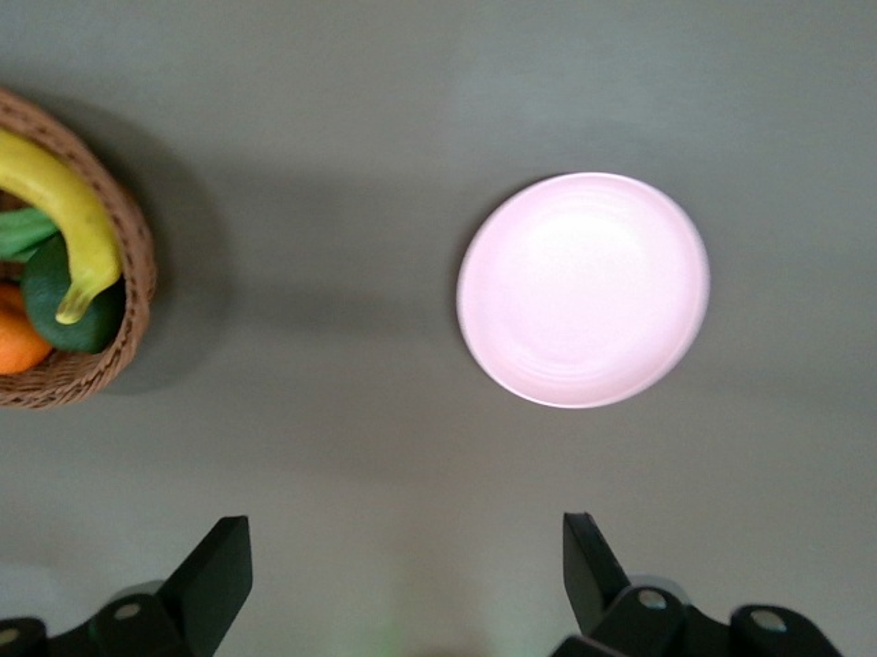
| sideways and up-down TCP shift to the pink plate at pixel [583, 290] (cm) | right by 13.2 and up by 6.0 |
| depth reading for the banana at pixel [34, 177] (cm) | 36.8 |
| jaw alignment to the banana at pixel [34, 177] (cm) | left by 27.2 and up by 14.3 |
| the basket at pixel [69, 377] sideways correction (cm) | left by 28.9 |
| the pink plate at pixel [583, 290] distance from lens (cm) | 44.5 |
